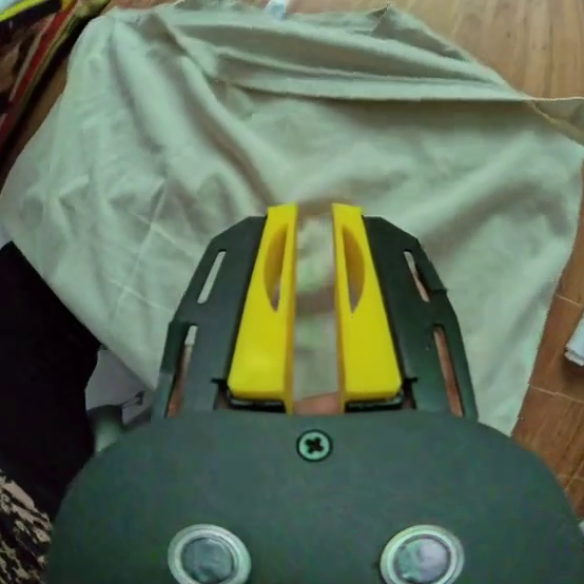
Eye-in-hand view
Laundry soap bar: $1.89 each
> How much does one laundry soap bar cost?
One laundry soap bar costs $1.89.
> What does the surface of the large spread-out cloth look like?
It is plain, with wrinkles and creases running across it.
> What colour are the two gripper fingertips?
Bright yellow
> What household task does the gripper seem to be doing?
Handling or folding laundry
> Tell me the distance from the viewpoint to the beige t-shirt @ <319, 131>. Answer in cm. A rough figure will do.
21 cm
